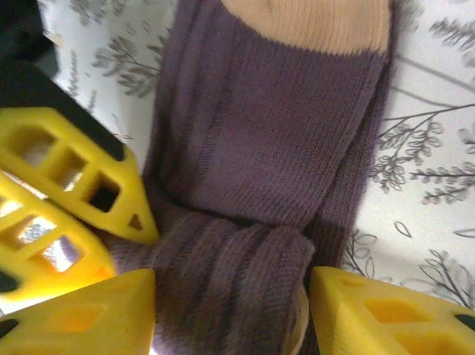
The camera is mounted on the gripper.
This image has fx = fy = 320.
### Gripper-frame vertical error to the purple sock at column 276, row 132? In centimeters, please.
up 3.7cm

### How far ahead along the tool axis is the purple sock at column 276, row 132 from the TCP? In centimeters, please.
about 3.0cm

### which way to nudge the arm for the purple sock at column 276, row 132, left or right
right

